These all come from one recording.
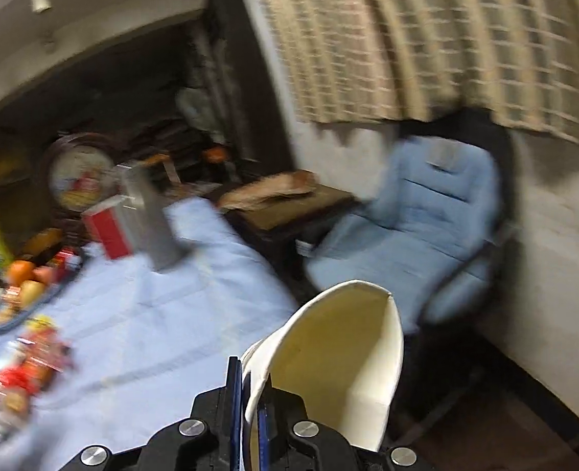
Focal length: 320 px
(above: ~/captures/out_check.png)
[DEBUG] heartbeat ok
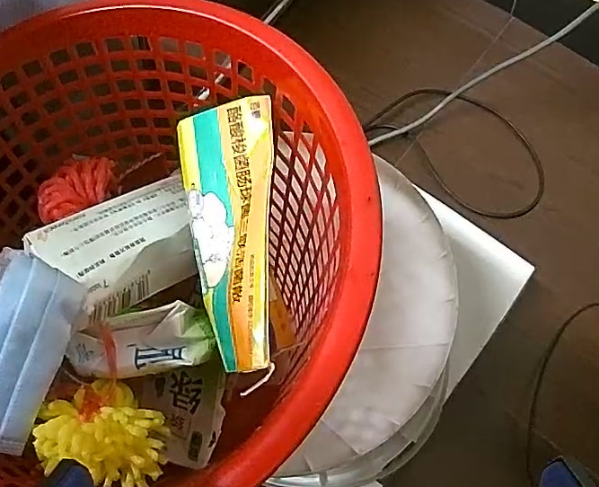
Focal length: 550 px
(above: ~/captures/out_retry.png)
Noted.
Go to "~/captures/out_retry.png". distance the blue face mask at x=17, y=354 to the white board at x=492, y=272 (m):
0.52
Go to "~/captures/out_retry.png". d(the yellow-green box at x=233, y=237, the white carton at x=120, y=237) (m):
0.05
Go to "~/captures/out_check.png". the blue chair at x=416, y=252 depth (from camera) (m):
0.90
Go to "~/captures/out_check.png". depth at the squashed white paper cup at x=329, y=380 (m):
0.13
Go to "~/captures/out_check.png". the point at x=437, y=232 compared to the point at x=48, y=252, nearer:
point at x=437, y=232
